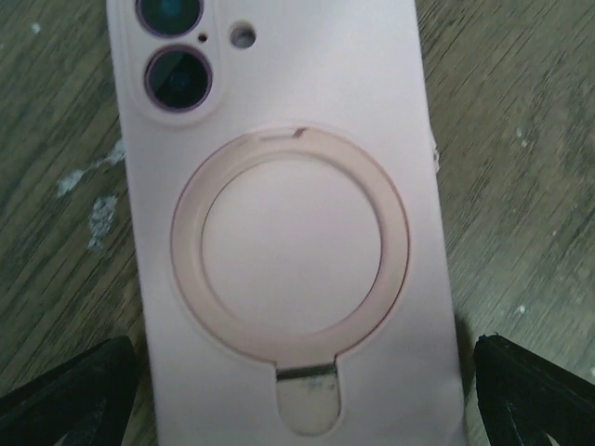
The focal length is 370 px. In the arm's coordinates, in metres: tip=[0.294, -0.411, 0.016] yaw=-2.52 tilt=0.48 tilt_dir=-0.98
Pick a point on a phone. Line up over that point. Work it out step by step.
Phone: at (275, 121)
Where the gripper would land: (303, 358)
Offset right in the image ≈ -0.007 m
Offset up in the image ≈ 0.059 m
Image right, in the arm's axes = (cos(yaw), sin(yaw)) = (cos(-2.52), sin(-2.52)) = (-0.813, -0.582)
Image up, in the arm's axes = (-sin(yaw), cos(yaw)) = (0.582, -0.813)
Move = offset right · image right + offset up · image up = -0.007 · (-0.813, -0.582) + 0.059 · (0.582, -0.813) = (0.040, -0.044) m
Target = tip + move = (0.294, -0.411) + (0.040, -0.044) = (0.334, -0.455) m
Distance to move = √(0.040² + (-0.044)²) = 0.059 m
Lined up to begin with (within 0.02 m)? 0.059 ≥ 0.02, so no
